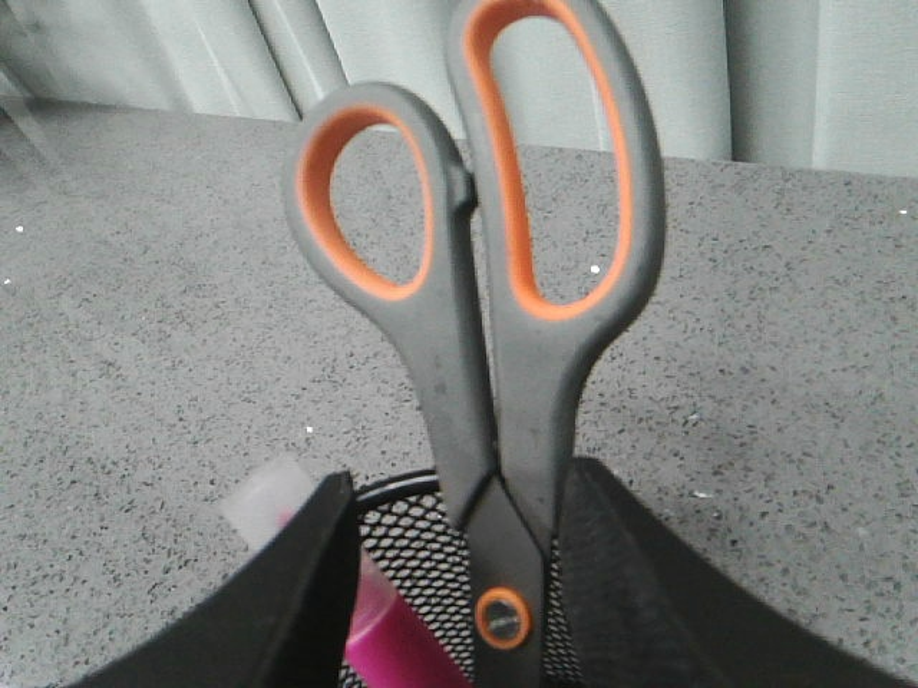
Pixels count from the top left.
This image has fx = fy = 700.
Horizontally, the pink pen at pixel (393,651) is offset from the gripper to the left.
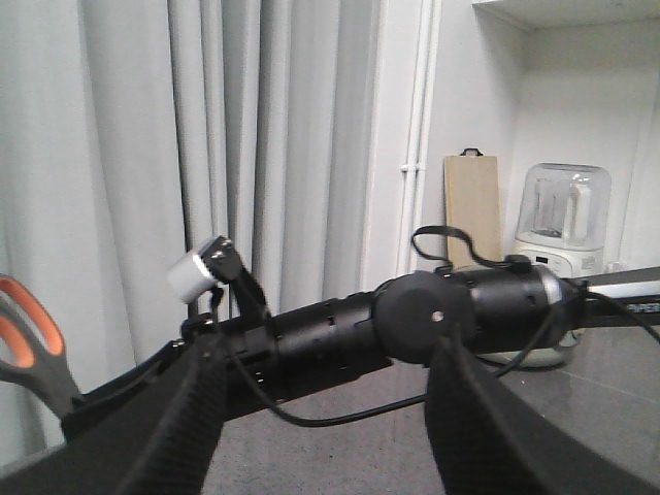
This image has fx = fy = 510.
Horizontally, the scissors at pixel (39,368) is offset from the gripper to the left.
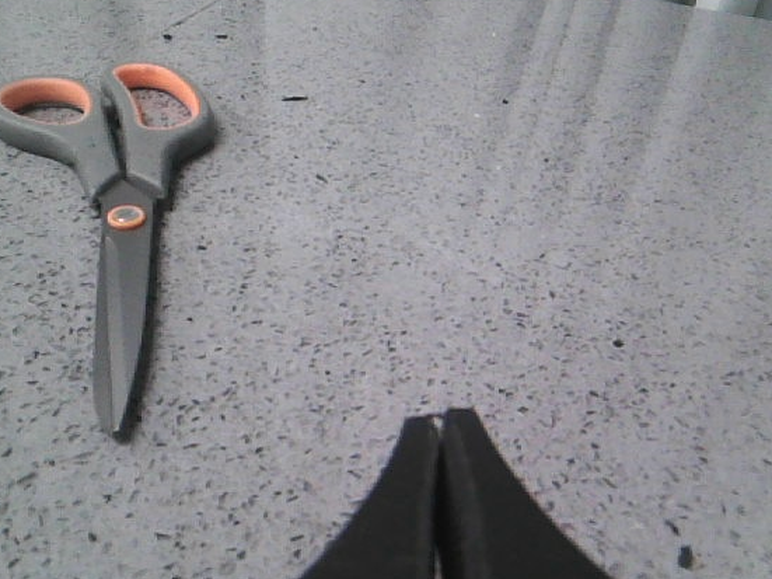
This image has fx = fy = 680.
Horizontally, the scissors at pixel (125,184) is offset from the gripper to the left.
